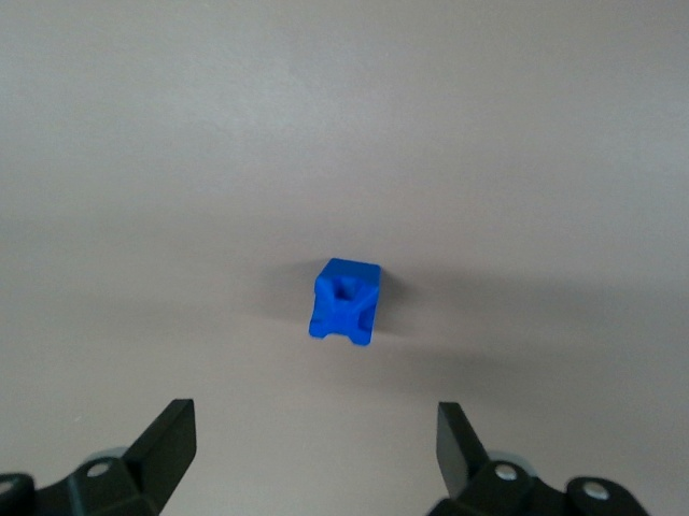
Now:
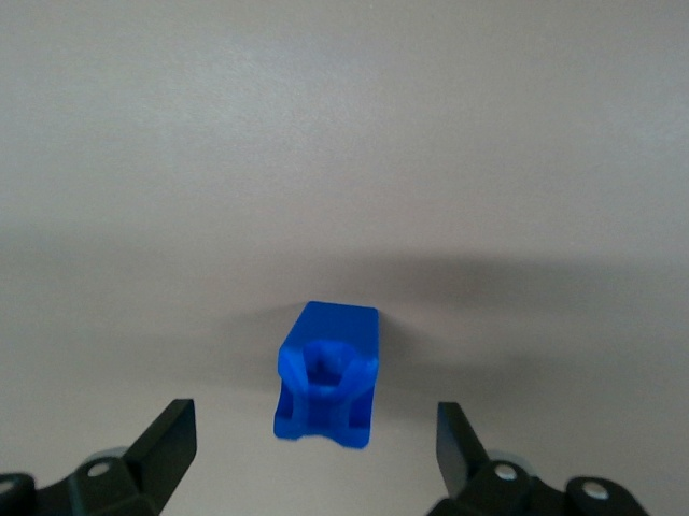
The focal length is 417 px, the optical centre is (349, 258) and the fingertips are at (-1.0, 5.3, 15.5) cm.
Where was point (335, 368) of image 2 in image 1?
[350, 294]
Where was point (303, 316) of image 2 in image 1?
[328, 265]
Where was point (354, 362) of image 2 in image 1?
[363, 288]
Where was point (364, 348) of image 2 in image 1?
[370, 281]
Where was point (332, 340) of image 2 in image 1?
[349, 276]
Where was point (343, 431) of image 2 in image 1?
[354, 331]
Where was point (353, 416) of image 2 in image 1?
[361, 321]
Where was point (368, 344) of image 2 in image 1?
[373, 280]
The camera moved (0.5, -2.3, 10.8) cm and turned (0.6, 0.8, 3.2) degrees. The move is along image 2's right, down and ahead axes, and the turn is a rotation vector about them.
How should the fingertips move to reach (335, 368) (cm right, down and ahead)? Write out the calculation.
In image 1: (350, 294)
Lens distortion: small
Without the rotation = (350, 294) rotated by (-0.6, -0.8, -3.2) degrees = (346, 298)
Shift in y = 298 - 368 = -70 px
Pixels from centre = 298 - 258 = 40 px
Depth = (focal length * move down - pixels from centre * move ahead) / shift = (417 * (-2.3) - 40 * 10.8) / (-70) = (-959.1 - 432) / (-70) = -1391.1 / (-70) = 19.9 cm
Right of the camera = (x - centre x) * depth / focal length = (335 - 349) * 19.9 / 417 = -0.7 cm
Down from the camera = (y - centre y) * depth / focal length = (368 - 258) * 19.9 / 417 = 5.2 cm
From the fingertips = (right, down, depth) - fingertips = (-0.7, 5.2, 19.9) - (-1.0, 5.3, 15.5) = (0.3, -0.1, 4.4) cm
Is that point where the fingertips would close? no
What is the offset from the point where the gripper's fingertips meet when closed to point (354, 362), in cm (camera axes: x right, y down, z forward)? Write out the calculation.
In image 1: (363, 288)
Lens distortion: small
Without the rotation = (363, 288) rotated by (-0.6, -0.8, -3.2) degrees = (359, 292)
Shift in y = 292 - 362 = -70 px
Pixels from centre = 292 - 258 = 34 px
Depth = (focal length * move down - pixels from centre * move ahead) / shift = (417 * (-2.3) - 34 * 10.8) / (-70) = (-959.1 - 367.2) / (-70) = -1326.3 / (-70) = 18.9 cm
Right of the camera = (x - centre x) * depth / focal length = (354 - 349) * 18.9 / 417 = 0.2 cm
Down from the camera = (y - centre y) * depth / focal length = (362 - 258) * 18.9 / 417 = 4.7 cm
From the fingertips = (right, down, depth) - fingertips = (0.2, 4.7, 18.9) - (-1.0, 5.3, 15.5) = (1.2, -0.6, 3.4) cm
Is that point where the fingertips would close? no
